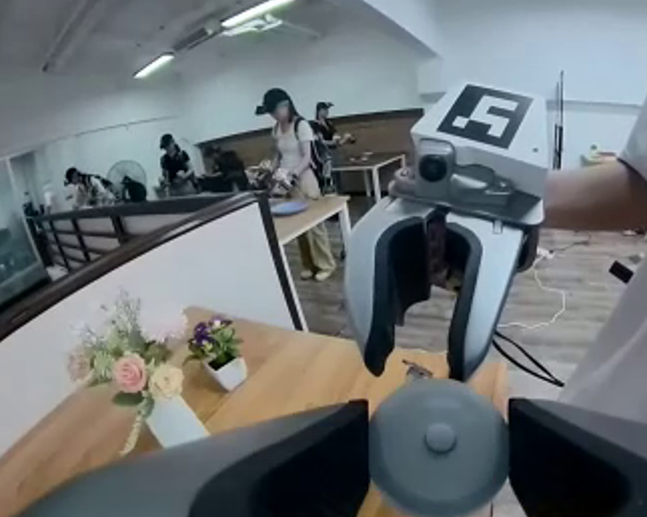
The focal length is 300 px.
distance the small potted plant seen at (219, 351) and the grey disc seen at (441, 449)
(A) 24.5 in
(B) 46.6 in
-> A
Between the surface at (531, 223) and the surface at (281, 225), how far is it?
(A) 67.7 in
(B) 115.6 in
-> A
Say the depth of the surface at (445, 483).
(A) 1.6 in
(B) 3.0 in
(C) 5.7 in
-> B
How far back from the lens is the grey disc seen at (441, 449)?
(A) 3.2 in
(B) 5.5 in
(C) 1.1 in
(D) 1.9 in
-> A
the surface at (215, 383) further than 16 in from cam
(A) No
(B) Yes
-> B
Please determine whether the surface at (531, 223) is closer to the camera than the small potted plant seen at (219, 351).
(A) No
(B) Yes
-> B
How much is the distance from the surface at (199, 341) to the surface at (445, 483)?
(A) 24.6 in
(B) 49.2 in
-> A
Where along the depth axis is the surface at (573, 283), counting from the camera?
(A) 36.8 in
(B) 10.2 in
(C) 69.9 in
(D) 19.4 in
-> C
